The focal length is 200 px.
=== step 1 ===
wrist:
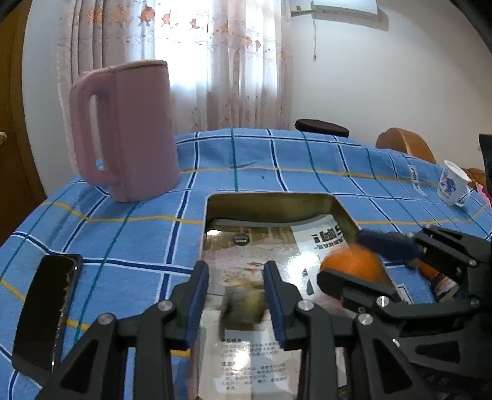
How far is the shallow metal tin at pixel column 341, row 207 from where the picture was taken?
20.8 cm
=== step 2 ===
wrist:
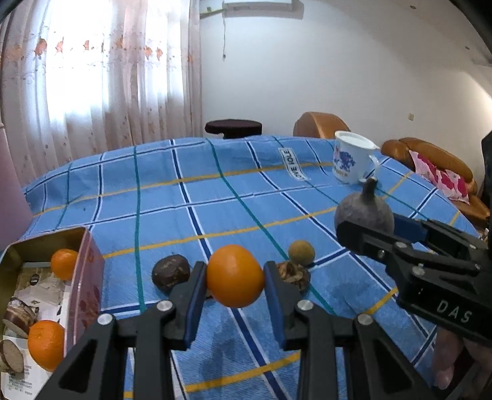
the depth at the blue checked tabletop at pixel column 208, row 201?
30.2 cm
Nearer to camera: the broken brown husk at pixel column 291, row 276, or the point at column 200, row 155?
the broken brown husk at pixel column 291, row 276
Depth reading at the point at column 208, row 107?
234.1 cm
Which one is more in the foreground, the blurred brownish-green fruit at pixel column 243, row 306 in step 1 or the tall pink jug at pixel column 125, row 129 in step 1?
the blurred brownish-green fruit
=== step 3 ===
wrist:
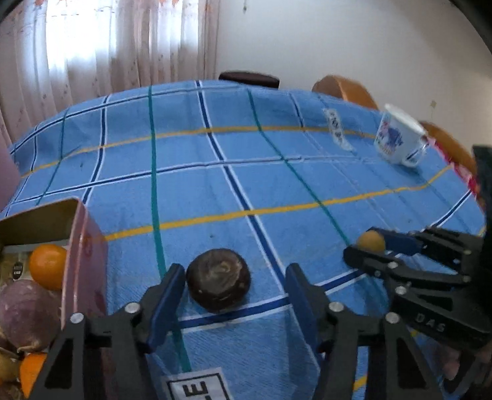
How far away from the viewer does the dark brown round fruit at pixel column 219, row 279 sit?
10.6 cm
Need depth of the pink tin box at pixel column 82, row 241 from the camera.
9.1 cm
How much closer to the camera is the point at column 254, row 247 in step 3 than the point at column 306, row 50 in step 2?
171.2 cm
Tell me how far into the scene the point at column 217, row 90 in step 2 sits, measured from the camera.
223.8 cm
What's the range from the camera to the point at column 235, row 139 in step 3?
26.7 cm
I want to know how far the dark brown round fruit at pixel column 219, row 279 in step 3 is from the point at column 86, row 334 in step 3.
7.6 cm
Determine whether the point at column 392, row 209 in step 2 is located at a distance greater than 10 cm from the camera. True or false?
true
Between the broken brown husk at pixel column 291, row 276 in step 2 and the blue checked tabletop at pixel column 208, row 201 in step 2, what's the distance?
18.1 cm
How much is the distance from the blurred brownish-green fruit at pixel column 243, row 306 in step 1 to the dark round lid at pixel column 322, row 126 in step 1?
212.1 cm
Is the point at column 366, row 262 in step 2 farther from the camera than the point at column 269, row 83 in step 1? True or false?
false
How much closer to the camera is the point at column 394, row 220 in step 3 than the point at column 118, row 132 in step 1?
3.8 cm
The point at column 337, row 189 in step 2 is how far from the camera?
36.8 cm
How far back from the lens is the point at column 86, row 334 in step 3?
4.7 cm
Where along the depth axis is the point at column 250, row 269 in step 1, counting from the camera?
18.6 cm
